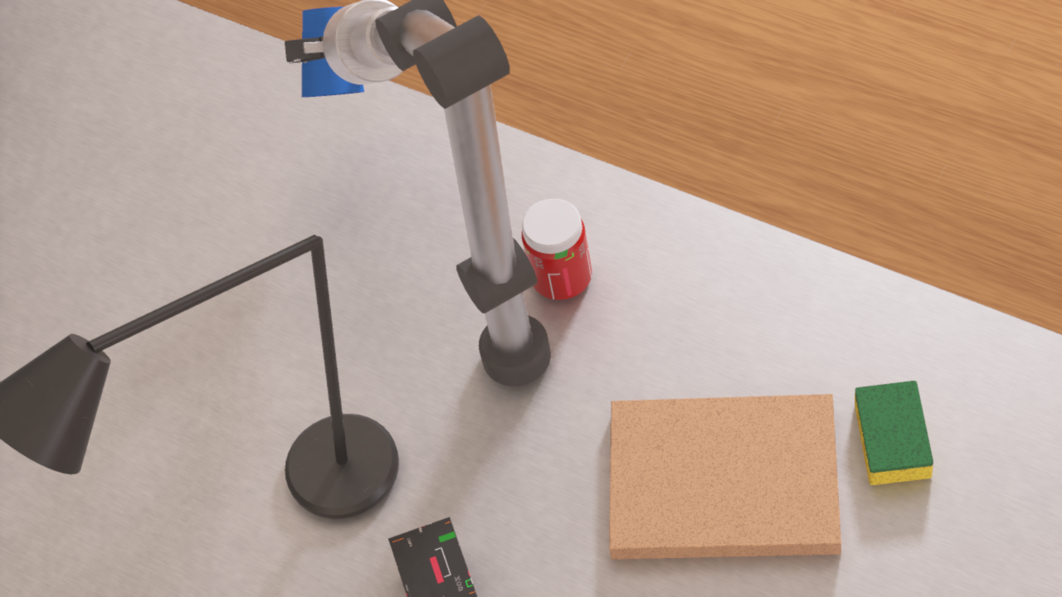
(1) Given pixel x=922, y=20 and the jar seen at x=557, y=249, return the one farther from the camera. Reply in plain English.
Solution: Pixel x=922, y=20 is further.
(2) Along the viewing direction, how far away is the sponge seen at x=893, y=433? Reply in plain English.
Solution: The camera is 6.4 ft from the sponge seen at x=893, y=433.
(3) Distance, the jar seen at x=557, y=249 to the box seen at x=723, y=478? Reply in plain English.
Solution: Approximately 1.0 ft.
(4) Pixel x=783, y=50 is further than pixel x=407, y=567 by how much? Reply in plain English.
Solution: Depth difference is 4.1 ft.
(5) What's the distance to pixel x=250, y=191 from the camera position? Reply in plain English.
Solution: The depth is 7.4 ft.
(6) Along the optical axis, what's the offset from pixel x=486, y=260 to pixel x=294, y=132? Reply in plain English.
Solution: Estimated 1.3 ft.
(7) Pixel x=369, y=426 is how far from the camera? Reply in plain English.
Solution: 6.7 ft from the camera.
